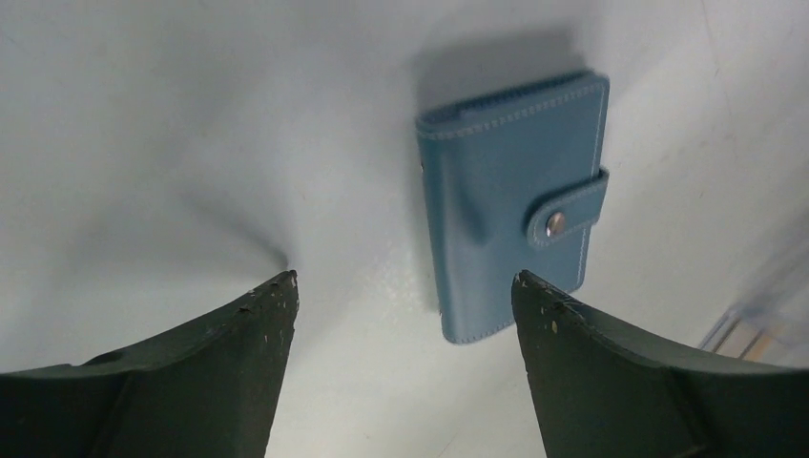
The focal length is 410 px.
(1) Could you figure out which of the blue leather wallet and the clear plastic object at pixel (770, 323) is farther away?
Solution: clear plastic object
